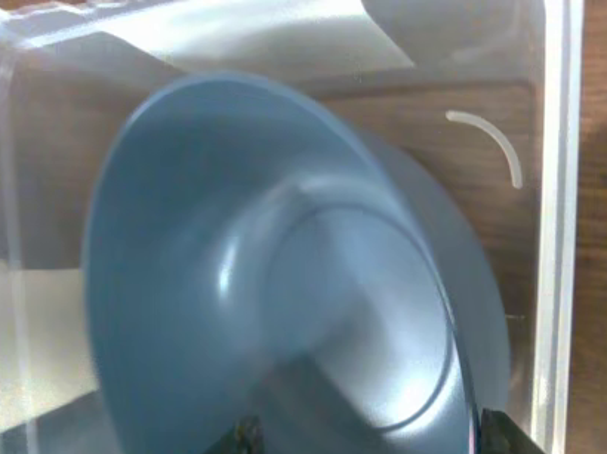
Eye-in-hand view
Estimate how much forward motion is left before the fingertips draw level with the container at [430, 68]. (in millimetres)
Answer: Looks like 126 millimetres.
Tell me the sideways distance I'd have to cover to line up with the container at [430, 68]. (in millimetres)
Answer: From here, 27 millimetres to the right.
Camera frame question: should the TCP go up or down to point at the container at [430, 68]?
Answer: Up, in the camera frame.
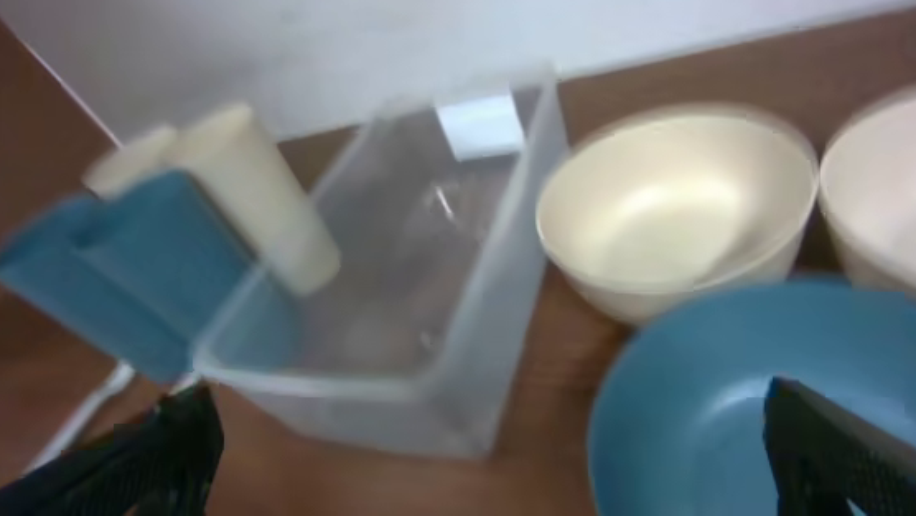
Estimate how much forward motion is left before the fingertips draw level with the container at [389, 381]. (in millimetres)
Answer: Looks like 149 millimetres.
Tell me the sideways distance I'd have to cover to line up with the container at [389, 381]. (in millimetres)
Answer: From here, 48 millimetres to the left.
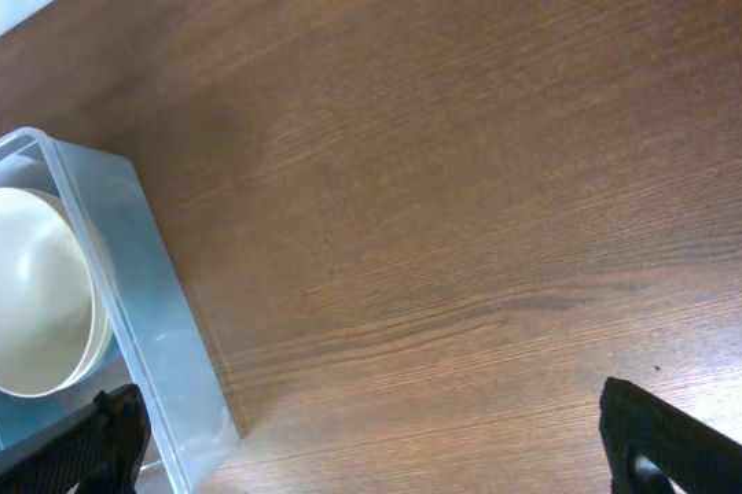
Estimate how much forward motion is left before the fingertips draw level with the container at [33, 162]. (in millimetres)
Answer: Looks like 271 millimetres.
Tell me the sideways distance I'd have to cover to line up with the container. (in millimetres)
Answer: From here, 261 millimetres to the left.
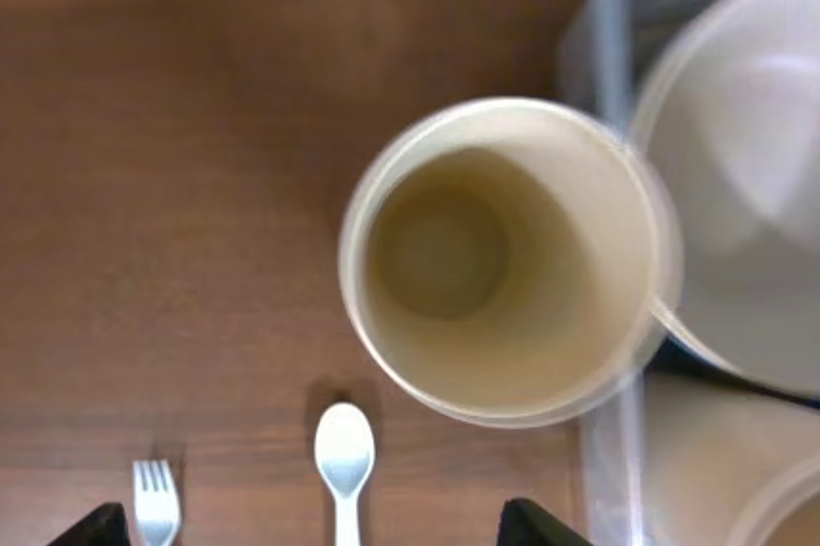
Estimate how much forward motion is left before the fingertips draw level with the white utensil at [343, 433]. (in millimetres)
Answer: Looks like 214 millimetres.
Tell me the sideways distance I'd have to cover to line up with the white fork. (in millimetres)
Answer: From here, 98 millimetres to the left.
